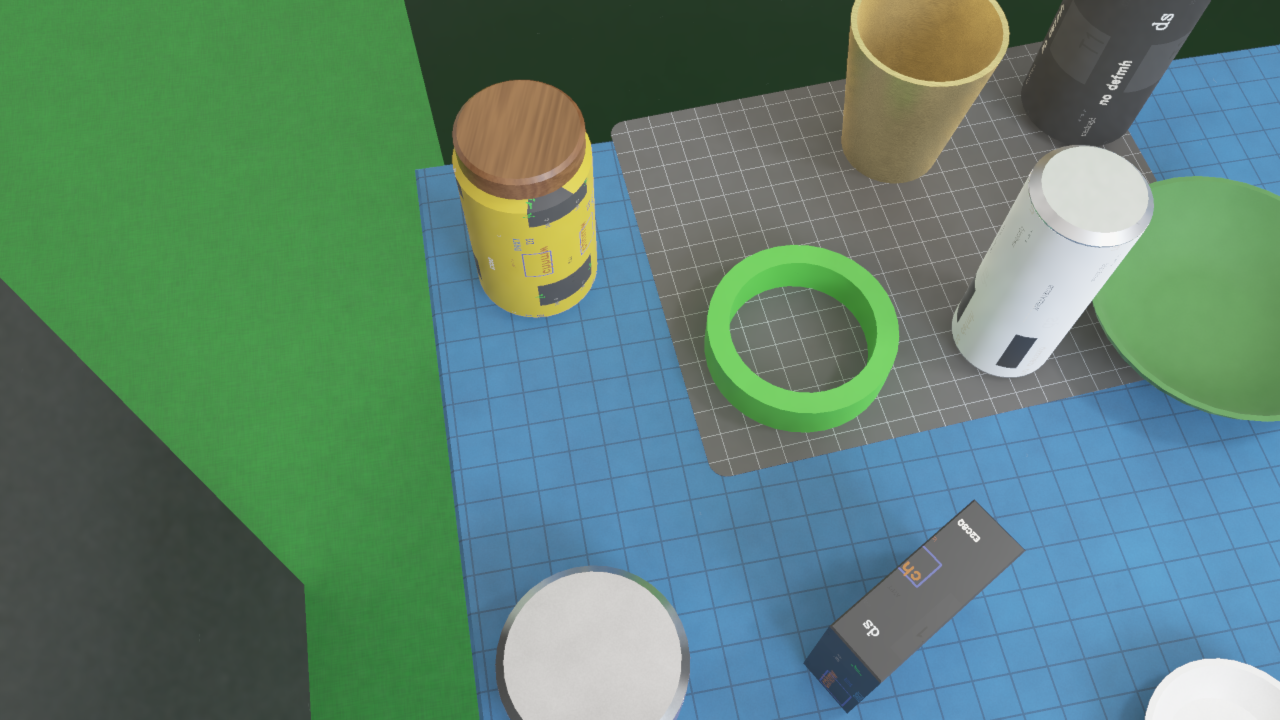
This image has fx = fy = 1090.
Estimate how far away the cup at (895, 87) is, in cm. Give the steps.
True size ≈ 6.8 cm
Opposite edges: (846, 84), (978, 94)
Size in the image = √((978 − 846)² + (94 − 84)²) = 132 px
Distance from the camera = focal length × true size ÷ size in the image = 1090 × 6.8 ÷ 132 = 56.2 cm
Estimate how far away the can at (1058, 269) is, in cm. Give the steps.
True size ≈ 5.2 cm
Opposite edges: (1001, 226), (1094, 296)
Size in the image = √((1094 − 1001)² + (296 − 226)²) = 116 px
Distance from the camera = focal length × true size ÷ size in the image = 1090 × 5.2 ÷ 116 = 48.9 cm
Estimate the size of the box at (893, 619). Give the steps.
True size ≈ 10.7 cm
Opposite edges: (822, 684), (998, 524)
Size in the image = √((998 − 822)² + (684 − 524)²) = 238 px
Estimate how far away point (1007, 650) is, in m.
0.509
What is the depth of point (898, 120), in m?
0.570
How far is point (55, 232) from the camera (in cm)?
151.1
